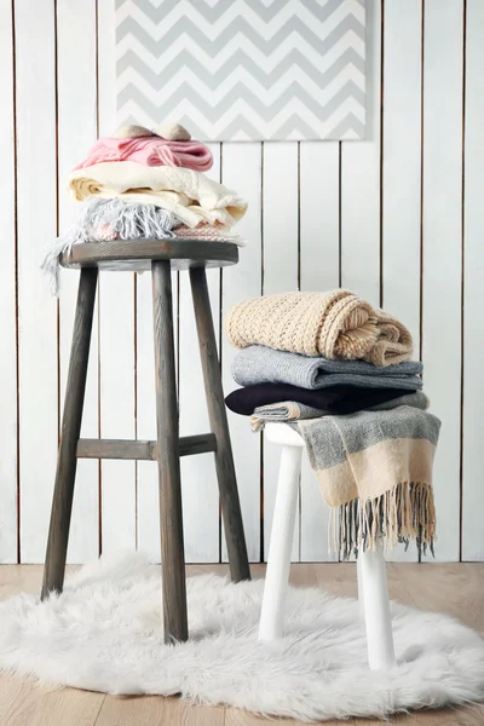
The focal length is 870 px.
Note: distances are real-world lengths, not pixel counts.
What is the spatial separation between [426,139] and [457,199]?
0.51 ft

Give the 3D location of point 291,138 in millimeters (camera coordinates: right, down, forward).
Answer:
(112, -512, 1974)

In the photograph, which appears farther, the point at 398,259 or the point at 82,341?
the point at 398,259

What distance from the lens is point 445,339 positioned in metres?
2.01

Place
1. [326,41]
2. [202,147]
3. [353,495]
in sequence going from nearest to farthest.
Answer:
[353,495] → [202,147] → [326,41]

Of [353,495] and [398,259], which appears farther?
[398,259]

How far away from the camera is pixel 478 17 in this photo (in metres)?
1.98

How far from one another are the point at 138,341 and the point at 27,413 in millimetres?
308

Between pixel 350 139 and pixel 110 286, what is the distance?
0.65m

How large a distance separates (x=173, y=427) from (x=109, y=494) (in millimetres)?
624

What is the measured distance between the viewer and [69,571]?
1.93 metres

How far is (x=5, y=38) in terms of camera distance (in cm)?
199

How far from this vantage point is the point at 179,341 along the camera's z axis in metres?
2.01

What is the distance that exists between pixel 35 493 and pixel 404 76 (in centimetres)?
129

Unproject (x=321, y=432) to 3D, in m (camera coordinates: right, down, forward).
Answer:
(0.11, 0.10, 1.25)

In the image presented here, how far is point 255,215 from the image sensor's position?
6.56 ft

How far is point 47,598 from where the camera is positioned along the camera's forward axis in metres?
1.63

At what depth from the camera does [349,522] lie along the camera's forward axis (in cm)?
125

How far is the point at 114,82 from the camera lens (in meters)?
1.98

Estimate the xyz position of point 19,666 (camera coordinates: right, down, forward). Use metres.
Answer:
(-0.33, 0.46, 1.30)

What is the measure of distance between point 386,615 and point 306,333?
0.42 metres

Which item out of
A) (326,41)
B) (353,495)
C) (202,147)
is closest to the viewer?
(353,495)

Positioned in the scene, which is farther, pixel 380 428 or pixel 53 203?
pixel 53 203
